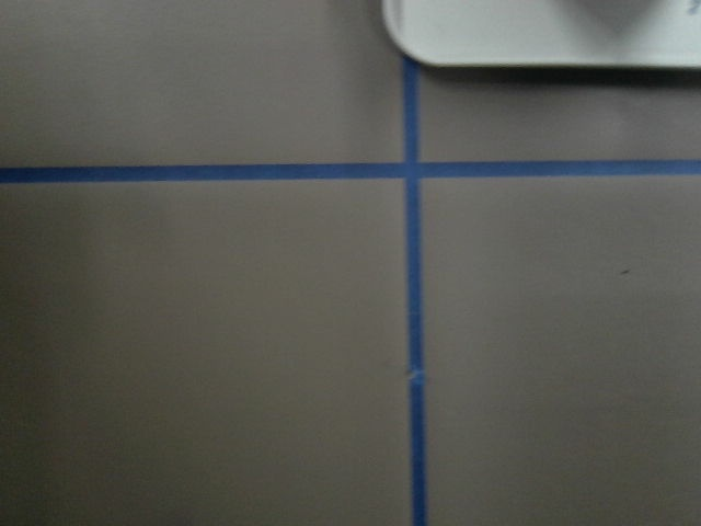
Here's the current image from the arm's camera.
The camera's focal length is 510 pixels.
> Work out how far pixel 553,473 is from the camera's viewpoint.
340 mm
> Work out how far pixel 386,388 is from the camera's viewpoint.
337 mm
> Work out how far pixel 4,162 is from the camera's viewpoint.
329 mm
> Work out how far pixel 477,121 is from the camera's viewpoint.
323 mm
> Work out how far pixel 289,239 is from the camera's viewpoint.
330 mm
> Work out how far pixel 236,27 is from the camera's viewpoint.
320 mm
